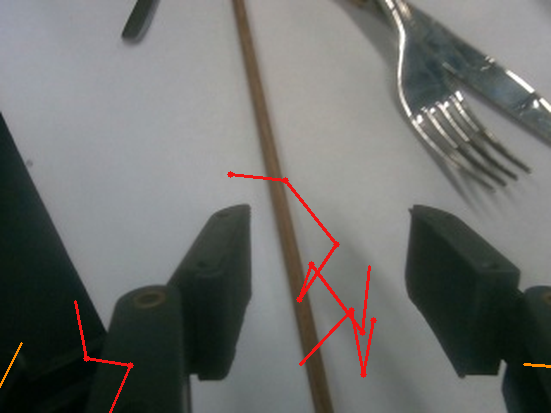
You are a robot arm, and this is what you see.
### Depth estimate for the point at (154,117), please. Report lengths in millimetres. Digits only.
159

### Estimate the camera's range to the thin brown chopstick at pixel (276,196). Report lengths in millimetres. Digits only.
144

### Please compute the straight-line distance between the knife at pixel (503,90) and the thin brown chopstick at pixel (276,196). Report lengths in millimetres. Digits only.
99

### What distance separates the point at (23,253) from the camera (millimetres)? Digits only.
153

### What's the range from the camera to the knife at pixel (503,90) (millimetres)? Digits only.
143

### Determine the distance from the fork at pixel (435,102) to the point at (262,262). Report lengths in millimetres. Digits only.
93

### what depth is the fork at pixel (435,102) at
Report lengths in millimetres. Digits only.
146

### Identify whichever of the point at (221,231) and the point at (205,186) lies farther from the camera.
point at (205,186)

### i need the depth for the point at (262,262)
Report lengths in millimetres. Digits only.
140

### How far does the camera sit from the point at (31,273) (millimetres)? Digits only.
151

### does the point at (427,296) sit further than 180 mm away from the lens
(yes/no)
No.

